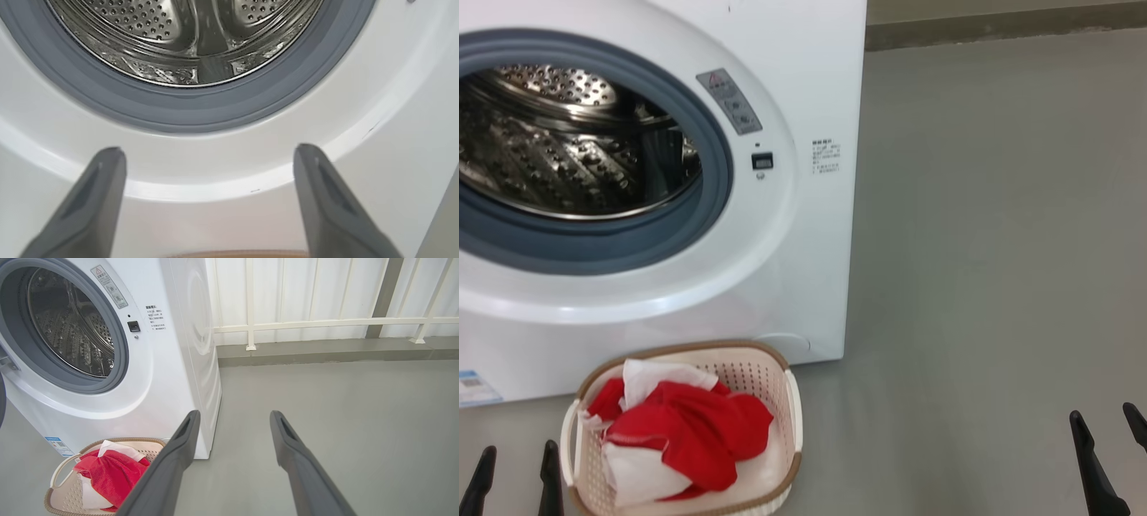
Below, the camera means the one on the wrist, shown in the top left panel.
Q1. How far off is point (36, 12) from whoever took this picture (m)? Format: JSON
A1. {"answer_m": 0.393}

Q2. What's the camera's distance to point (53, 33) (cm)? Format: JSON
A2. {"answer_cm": 41.3}

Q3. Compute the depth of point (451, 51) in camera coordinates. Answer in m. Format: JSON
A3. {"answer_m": 0.413}

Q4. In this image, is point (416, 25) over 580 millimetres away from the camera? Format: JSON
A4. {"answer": false}

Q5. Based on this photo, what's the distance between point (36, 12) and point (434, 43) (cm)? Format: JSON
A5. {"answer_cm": 38.4}

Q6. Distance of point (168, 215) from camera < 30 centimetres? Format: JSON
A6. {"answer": false}

